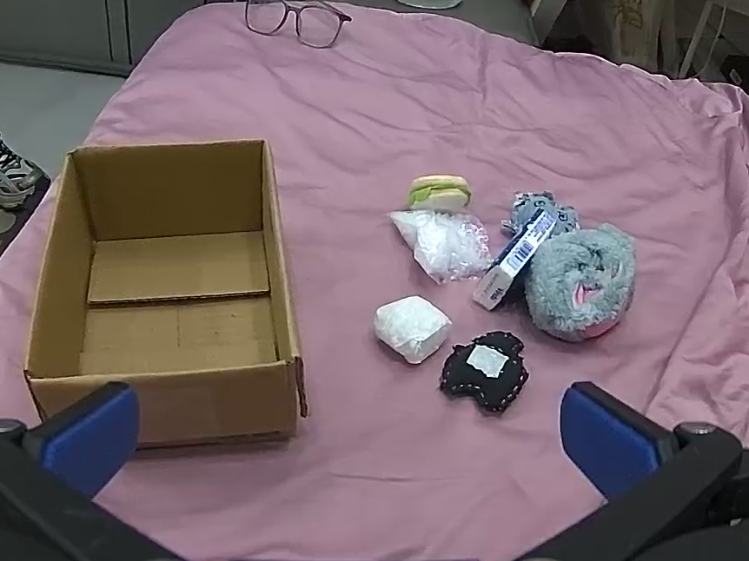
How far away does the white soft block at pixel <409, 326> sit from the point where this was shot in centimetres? About 45.2 centimeters
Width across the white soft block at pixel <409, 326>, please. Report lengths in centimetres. About 4.9 centimeters
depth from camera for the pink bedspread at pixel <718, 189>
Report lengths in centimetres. About 63.8 centimeters
